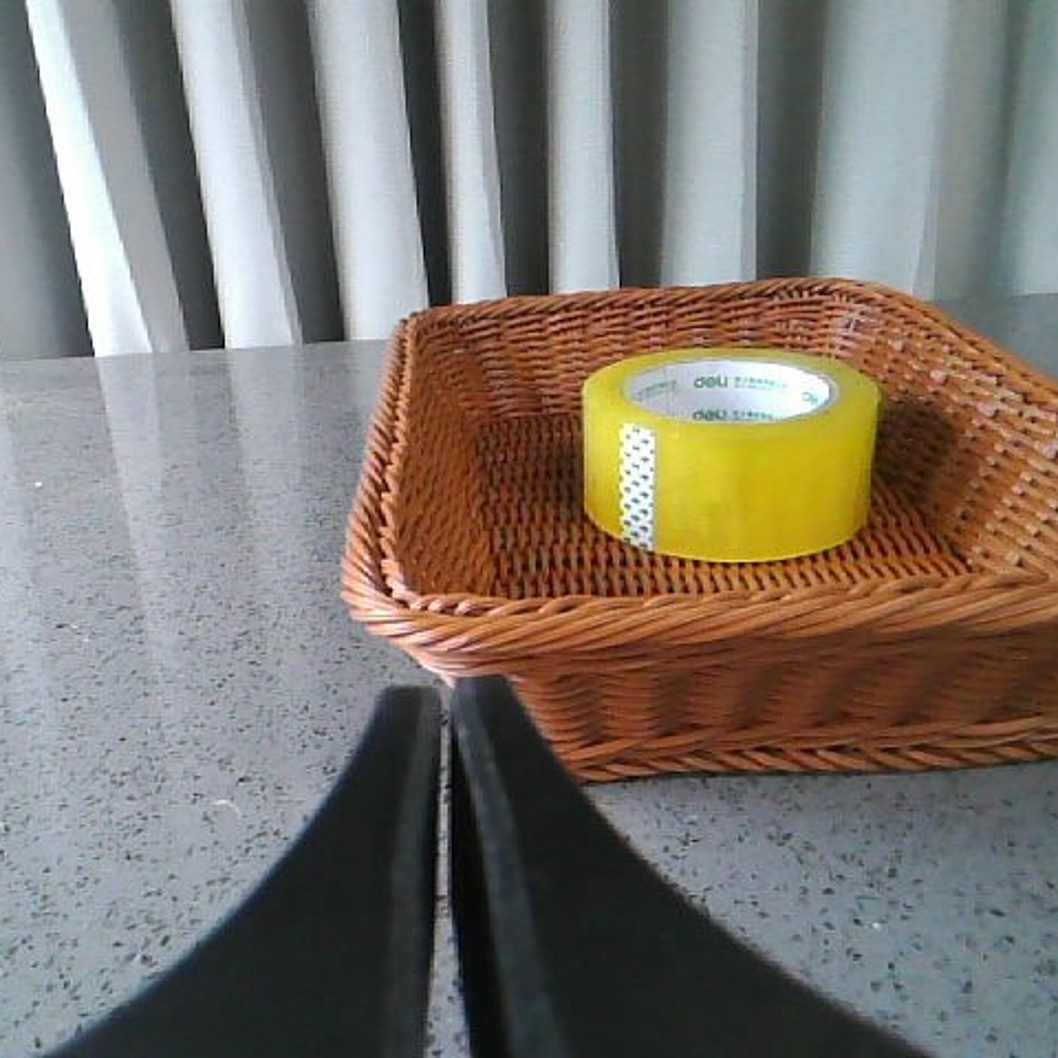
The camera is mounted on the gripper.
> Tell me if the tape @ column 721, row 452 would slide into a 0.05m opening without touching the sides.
no
